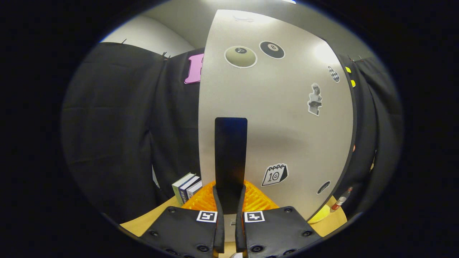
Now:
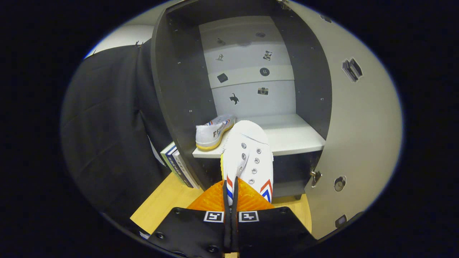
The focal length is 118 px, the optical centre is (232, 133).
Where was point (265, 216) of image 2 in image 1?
on the gripper
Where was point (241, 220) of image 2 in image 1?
on the gripper
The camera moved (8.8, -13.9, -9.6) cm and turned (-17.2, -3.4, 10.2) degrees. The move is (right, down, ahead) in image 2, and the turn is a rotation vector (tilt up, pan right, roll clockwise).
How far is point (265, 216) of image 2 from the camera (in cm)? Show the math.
Same point in image 1: it moves with the camera, so can't triangulate
Depth by eye ≈ 5.9 cm
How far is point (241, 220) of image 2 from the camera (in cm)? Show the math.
Same point in image 1: it moves with the camera, so can't triangulate
Depth by eye ≈ 5.8 cm
